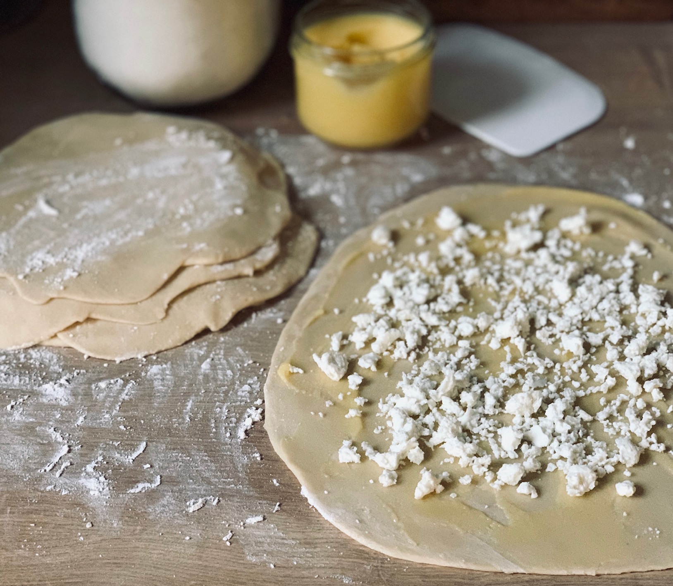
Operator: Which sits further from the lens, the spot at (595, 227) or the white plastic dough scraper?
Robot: the white plastic dough scraper
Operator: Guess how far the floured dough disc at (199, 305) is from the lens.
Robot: 571 millimetres
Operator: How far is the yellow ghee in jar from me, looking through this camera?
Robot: 641 millimetres
